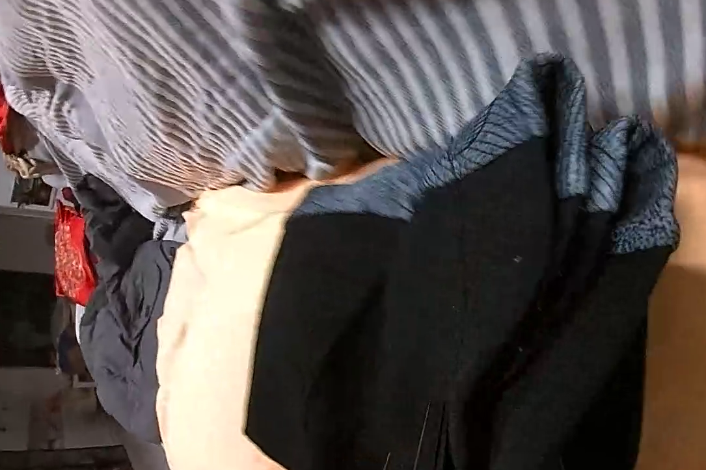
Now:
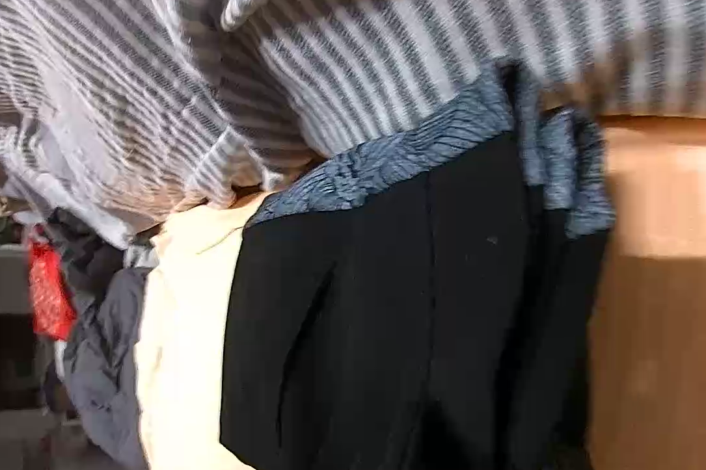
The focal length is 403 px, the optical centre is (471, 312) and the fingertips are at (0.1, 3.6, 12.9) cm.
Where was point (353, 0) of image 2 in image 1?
out of view
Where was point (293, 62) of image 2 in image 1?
[356, 51]
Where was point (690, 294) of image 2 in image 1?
out of view
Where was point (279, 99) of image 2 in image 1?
[335, 87]
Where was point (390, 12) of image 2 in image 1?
[473, 12]
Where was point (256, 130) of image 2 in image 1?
[305, 116]
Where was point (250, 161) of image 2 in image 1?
[296, 147]
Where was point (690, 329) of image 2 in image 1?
out of view
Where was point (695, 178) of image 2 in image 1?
out of view
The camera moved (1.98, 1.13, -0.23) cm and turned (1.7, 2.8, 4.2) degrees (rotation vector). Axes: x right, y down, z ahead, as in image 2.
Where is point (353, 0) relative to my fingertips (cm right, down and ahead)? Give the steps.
Same point in image 1: out of view, so can't triangulate
Depth by eye: about 12.7 cm
Right of the camera: about -5.0 cm
Down from the camera: about -13.2 cm
Offset = (right, down, depth) - fingertips = (-5.0, -13.2, 12.7) - (0.1, 3.6, 12.9) = (-5.1, -16.8, -0.2) cm
Is that point where the fingertips would close? no
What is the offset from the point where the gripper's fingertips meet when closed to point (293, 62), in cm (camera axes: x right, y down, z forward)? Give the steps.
Same point in image 1: (356, 51)
Lens distortion: too large to triangulate
Depth by eye: about 16.2 cm
Right of the camera: about -9.2 cm
Down from the camera: about -12.8 cm
Offset = (right, down, depth) - fingertips = (-9.2, -12.8, 16.2) - (0.1, 3.6, 12.9) = (-9.3, -16.4, 3.3) cm
Is that point where the fingertips would close? no
